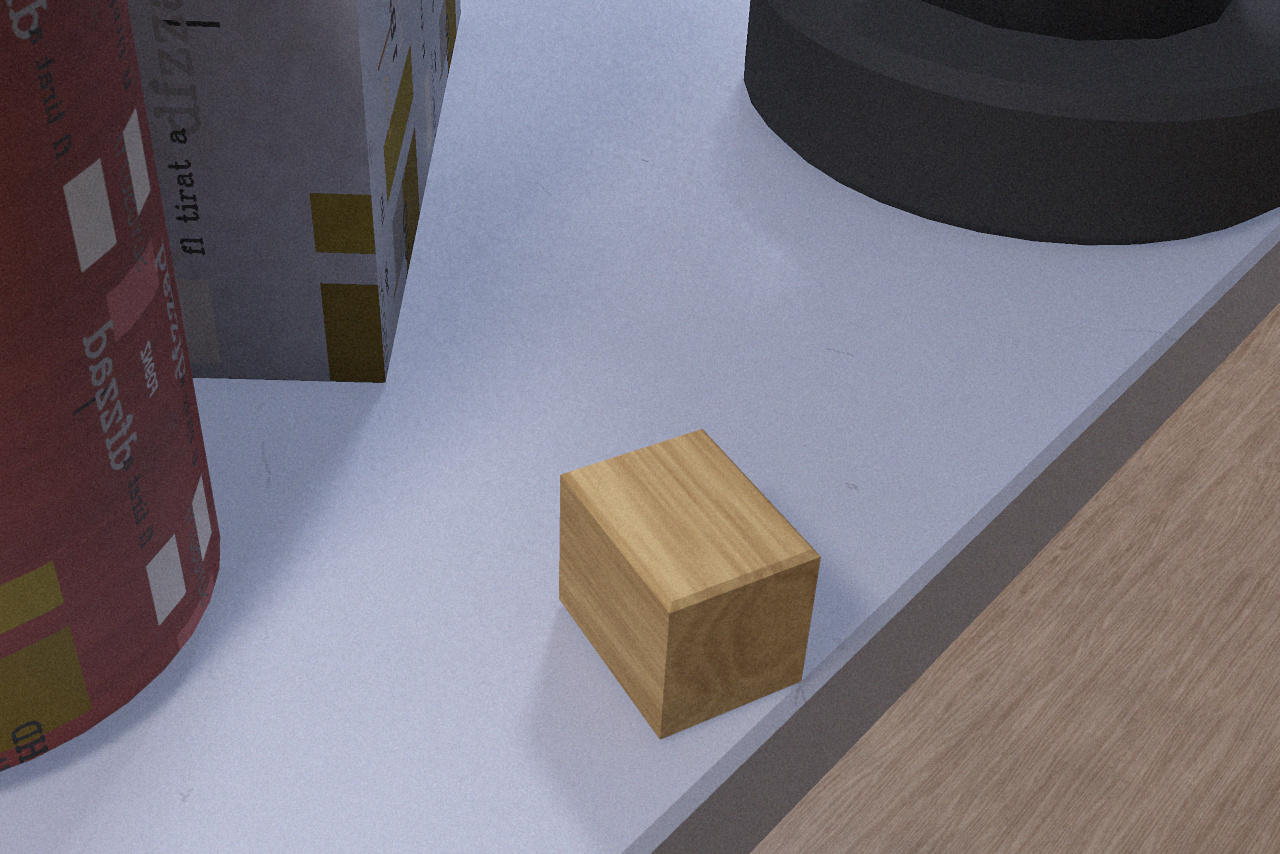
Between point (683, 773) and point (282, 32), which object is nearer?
point (683, 773)

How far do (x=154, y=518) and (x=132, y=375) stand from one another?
2.2 centimetres

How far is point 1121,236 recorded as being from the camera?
1.048ft

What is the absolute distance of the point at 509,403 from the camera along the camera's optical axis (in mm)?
274

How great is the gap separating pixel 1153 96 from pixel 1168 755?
121.9cm

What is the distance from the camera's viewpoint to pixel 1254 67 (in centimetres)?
31.6

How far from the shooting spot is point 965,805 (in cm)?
134.8

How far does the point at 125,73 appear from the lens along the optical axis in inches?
6.97

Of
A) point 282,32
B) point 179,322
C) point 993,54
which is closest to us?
point 179,322

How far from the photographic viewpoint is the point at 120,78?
0.575 ft

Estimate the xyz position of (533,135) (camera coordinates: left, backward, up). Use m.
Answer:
(0.025, -0.354, 0.067)

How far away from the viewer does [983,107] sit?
30.7 cm

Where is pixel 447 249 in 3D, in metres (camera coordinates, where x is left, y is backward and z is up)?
(0.039, -0.313, 0.036)

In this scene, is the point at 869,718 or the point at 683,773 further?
the point at 869,718

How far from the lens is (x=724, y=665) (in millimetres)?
211

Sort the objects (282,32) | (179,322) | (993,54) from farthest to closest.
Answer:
(993,54), (282,32), (179,322)

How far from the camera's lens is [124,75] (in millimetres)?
177

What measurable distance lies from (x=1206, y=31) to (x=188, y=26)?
0.215 metres

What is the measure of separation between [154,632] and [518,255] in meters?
0.129

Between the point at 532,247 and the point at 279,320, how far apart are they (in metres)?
0.066

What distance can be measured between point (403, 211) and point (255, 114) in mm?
55

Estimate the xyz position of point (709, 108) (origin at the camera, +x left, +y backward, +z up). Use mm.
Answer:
(-17, -368, 77)
